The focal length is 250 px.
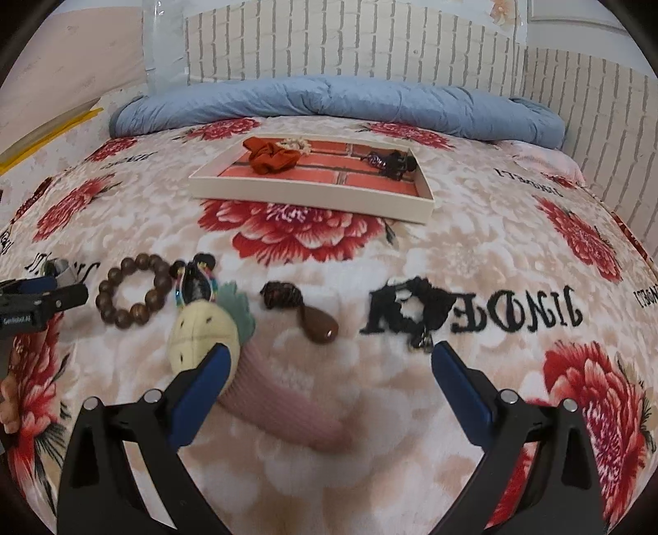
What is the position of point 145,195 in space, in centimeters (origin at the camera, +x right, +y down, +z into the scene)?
(-30.9, -12.5, 33.0)

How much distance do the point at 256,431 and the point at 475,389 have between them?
0.390 ft

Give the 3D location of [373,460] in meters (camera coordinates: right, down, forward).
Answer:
(0.025, 0.109, 0.113)

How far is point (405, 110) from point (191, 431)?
92.2 cm

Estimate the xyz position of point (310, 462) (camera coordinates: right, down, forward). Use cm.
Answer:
(-1.1, 10.6, 11.0)

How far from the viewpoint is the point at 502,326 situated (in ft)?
0.619

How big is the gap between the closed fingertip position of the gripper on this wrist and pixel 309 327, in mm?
56

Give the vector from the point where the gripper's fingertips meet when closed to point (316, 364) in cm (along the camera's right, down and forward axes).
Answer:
(-1.1, 2.7, 3.5)

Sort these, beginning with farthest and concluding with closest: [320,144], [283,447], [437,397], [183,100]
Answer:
[183,100] > [320,144] > [437,397] > [283,447]

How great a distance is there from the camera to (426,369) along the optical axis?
0.530ft

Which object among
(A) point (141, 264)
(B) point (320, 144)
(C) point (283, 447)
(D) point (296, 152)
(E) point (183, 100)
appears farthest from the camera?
(E) point (183, 100)

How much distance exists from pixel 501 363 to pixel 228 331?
0.201 metres

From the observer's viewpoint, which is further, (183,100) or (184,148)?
(183,100)

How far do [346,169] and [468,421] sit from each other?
0.405 metres

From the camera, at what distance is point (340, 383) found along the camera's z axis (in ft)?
0.502

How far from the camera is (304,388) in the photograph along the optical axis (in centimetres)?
15.0

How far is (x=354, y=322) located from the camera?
19.4 centimetres

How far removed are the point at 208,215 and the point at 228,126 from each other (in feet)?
1.764

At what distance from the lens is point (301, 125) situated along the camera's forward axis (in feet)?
2.118

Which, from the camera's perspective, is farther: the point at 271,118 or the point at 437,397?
the point at 271,118

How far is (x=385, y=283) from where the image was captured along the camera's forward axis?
0.228 meters

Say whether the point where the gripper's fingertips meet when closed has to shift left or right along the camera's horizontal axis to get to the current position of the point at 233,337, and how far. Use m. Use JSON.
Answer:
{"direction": "left", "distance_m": 0.055}

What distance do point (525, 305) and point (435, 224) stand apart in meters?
0.154

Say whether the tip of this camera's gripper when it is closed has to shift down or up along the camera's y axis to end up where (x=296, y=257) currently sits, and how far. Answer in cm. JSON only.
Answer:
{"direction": "up", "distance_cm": 4.9}

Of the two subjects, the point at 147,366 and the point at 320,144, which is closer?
the point at 147,366

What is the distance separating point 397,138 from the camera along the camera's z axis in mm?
558

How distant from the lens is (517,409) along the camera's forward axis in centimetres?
5.4
